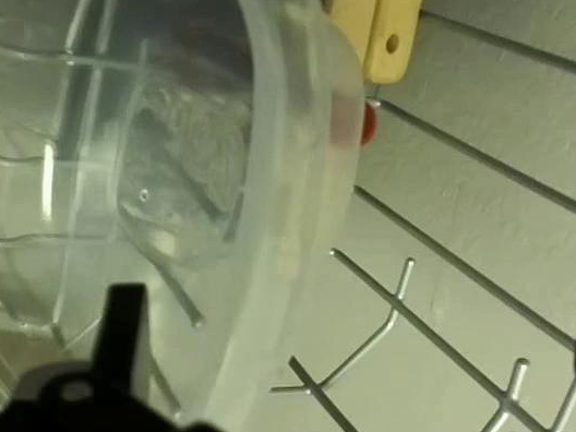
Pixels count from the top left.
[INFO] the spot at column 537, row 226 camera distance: 43.6 cm
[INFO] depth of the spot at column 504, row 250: 45.1 cm
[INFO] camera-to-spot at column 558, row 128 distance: 43.0 cm
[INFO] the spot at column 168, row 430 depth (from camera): 10.5 cm
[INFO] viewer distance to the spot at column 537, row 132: 43.9 cm
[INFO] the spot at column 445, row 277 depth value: 48.0 cm
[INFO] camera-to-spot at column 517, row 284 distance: 44.4 cm
